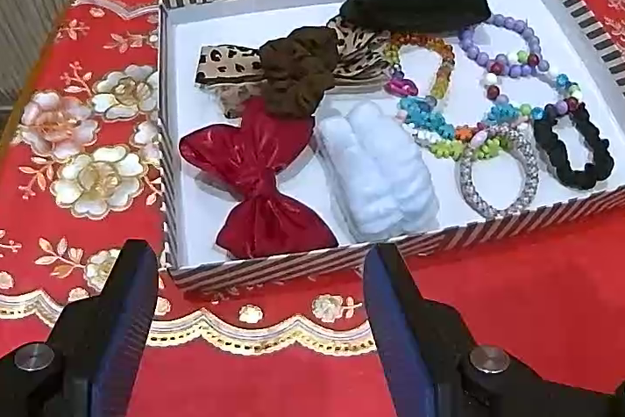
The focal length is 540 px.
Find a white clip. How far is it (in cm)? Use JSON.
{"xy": [384, 181], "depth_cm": 28.7}
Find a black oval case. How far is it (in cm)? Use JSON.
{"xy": [415, 8], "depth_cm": 37.1}
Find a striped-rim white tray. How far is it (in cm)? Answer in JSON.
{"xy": [599, 207], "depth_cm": 28.7}
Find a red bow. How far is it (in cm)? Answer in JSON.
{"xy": [257, 183], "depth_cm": 30.7}
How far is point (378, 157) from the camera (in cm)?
29.5
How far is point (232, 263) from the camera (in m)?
0.262
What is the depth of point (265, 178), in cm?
31.0
